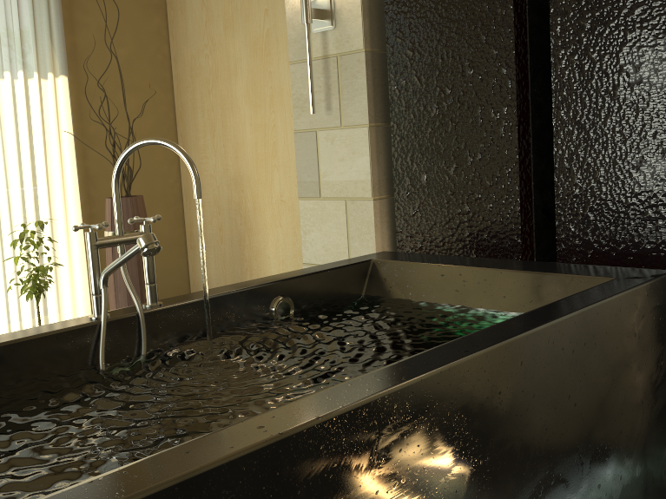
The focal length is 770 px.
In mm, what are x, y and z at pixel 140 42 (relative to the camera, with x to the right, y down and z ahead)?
(-1136, -1218, 4507)

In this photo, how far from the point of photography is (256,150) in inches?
167

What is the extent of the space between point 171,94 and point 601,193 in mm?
2929

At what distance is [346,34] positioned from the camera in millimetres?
3229

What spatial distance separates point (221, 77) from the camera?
4.35 metres

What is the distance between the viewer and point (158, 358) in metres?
1.97

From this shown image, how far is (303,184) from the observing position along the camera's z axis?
354 cm

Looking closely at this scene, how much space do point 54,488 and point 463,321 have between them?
127 cm

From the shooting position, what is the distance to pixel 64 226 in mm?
4202

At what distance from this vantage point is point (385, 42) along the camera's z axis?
3.26 meters

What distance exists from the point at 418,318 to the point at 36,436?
1.14m

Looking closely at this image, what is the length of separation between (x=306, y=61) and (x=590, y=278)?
177cm

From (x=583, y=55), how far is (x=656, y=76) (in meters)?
0.26

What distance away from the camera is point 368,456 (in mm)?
1259

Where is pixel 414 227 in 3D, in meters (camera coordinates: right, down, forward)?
(0.33, -0.09, 3.14)

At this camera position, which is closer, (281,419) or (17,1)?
(281,419)

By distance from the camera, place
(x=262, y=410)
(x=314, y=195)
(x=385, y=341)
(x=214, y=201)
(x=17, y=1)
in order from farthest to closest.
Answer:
(x=214, y=201) > (x=17, y=1) > (x=314, y=195) > (x=385, y=341) > (x=262, y=410)

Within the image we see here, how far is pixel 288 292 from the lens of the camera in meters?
2.44

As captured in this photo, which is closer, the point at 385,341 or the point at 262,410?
the point at 262,410

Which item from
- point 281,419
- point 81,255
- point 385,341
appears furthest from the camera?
point 81,255

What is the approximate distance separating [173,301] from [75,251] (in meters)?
2.30

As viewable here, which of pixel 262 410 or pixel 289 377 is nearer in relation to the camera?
pixel 262 410

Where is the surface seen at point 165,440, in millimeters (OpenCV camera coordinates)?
(-310, 353, 1429)
